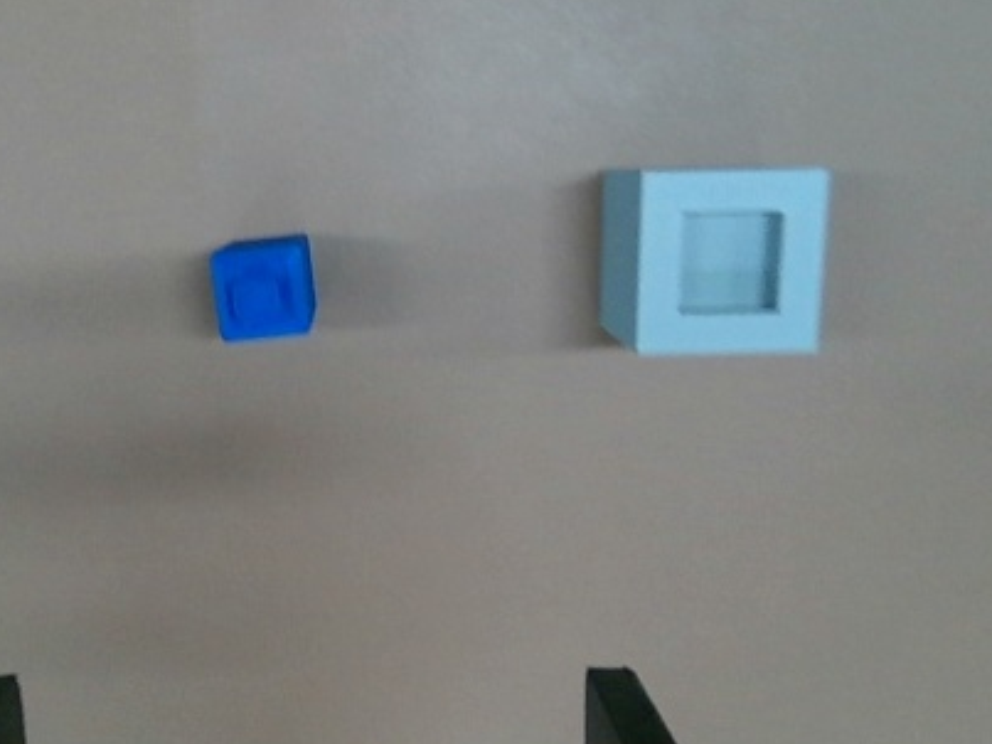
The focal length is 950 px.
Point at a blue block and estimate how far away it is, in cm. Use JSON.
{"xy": [267, 294], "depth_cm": 47.2}
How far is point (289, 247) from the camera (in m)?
0.48
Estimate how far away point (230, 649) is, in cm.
59.2
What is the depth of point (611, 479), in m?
0.57
